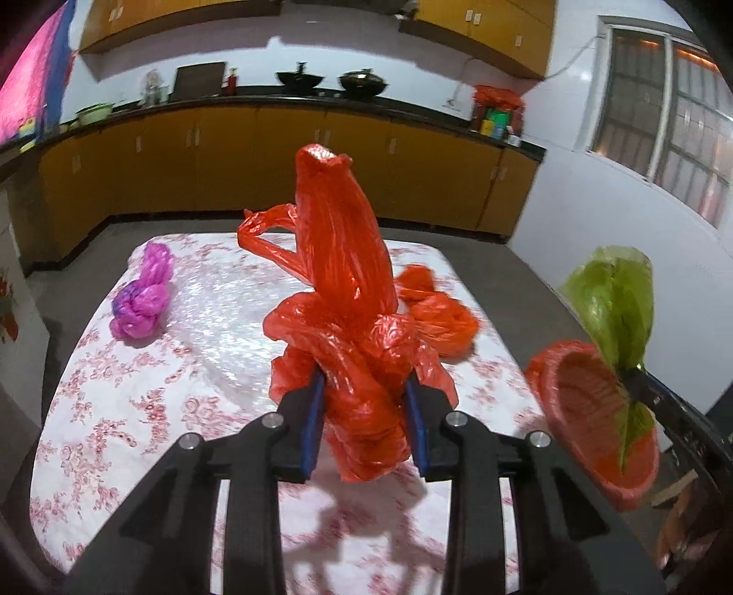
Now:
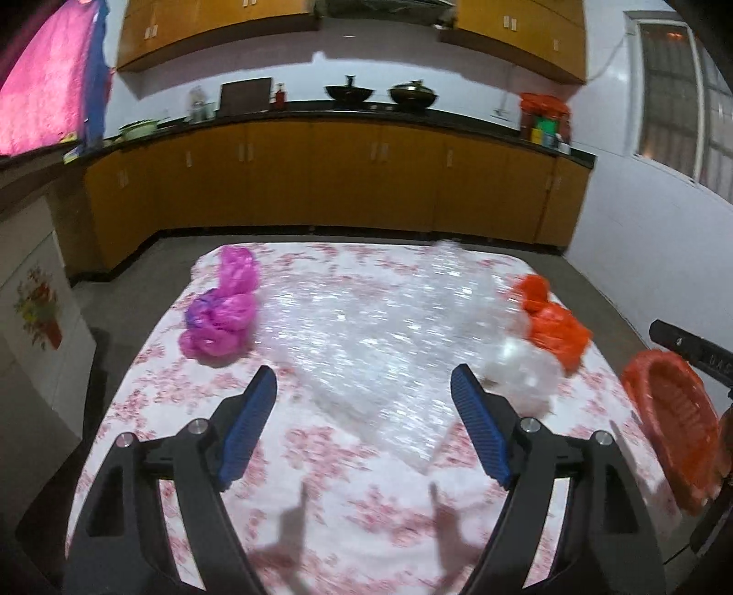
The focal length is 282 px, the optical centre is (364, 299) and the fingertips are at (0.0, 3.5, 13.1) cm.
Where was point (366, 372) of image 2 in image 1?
[245, 351]
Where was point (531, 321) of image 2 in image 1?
[409, 309]
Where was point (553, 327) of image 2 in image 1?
[434, 316]
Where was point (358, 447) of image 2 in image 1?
[237, 414]
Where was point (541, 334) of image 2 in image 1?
[422, 322]
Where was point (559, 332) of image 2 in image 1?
[442, 320]
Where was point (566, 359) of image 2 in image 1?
[446, 346]
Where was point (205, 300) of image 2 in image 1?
[127, 291]
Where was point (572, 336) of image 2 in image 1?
[457, 324]
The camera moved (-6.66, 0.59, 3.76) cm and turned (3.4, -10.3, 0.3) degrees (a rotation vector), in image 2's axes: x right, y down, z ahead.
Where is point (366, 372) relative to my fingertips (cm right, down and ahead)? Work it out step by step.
Same point in image 1: (245, 351)
Lens distortion: too large to triangulate
Depth: about 24.4 cm
Right of the camera: about 0.1 cm
Down from the camera: about 6.5 cm
Offset = (right, down, depth) - fingertips = (0.1, 6.5, 24.4) - (0.0, 3.5, 13.1) = (0.1, 3.0, 11.3) cm
Would the fingertips close on that exact spot? no
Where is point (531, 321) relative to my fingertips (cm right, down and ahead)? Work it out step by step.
Same point in image 1: (409, 309)
Lens distortion: too large to triangulate
Depth: about 25.3 cm
Right of the camera: about 17.1 cm
Down from the camera: about 2.3 cm
Offset = (right, down, depth) - fingertips = (17.1, 2.3, 25.3) - (0.0, 3.5, 13.1) = (17.1, -1.2, 12.2) cm
Would the fingertips close on that exact spot? no
